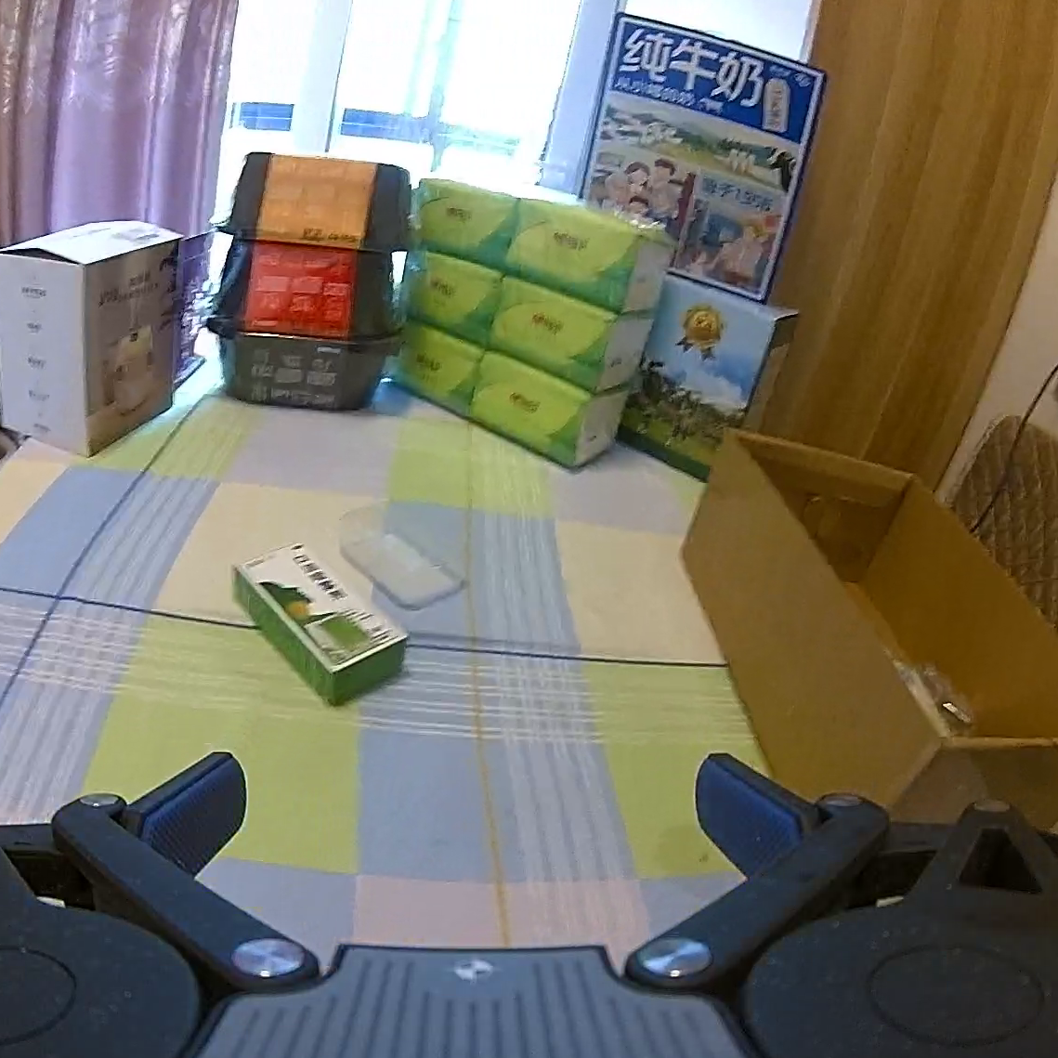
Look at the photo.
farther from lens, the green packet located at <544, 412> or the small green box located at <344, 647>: the green packet
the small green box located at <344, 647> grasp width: 2.2 in
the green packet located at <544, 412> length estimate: 5.9 in
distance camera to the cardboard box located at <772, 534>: 17.2 in
